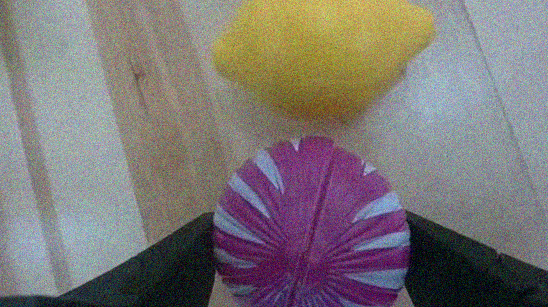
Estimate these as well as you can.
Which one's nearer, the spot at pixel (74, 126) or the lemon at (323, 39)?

the lemon at (323, 39)

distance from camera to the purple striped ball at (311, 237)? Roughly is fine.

approximately 8 cm

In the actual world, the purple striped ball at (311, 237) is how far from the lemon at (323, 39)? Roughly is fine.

approximately 5 cm

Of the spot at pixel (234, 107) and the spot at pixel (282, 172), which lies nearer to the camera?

the spot at pixel (282, 172)

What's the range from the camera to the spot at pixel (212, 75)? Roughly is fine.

approximately 13 cm

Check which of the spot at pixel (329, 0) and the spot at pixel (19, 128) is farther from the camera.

the spot at pixel (19, 128)

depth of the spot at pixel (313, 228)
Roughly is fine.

approximately 8 cm

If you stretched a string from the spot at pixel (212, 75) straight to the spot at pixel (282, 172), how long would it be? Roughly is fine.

approximately 6 cm

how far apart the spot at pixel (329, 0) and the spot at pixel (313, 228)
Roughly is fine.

approximately 5 cm

